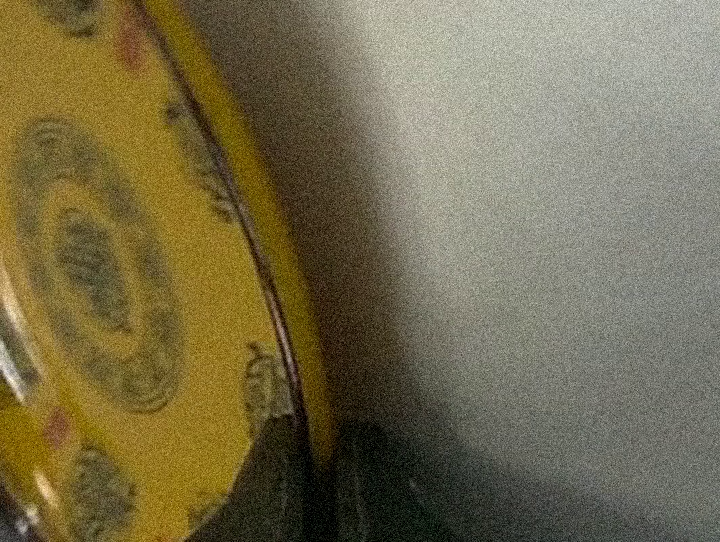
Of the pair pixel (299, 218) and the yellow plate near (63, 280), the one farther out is the yellow plate near (63, 280).
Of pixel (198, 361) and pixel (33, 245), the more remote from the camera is pixel (33, 245).
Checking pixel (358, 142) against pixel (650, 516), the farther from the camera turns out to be pixel (358, 142).
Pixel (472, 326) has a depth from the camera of 119 mm.
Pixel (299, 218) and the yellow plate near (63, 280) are 68 mm apart.
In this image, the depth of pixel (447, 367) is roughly 124 mm.
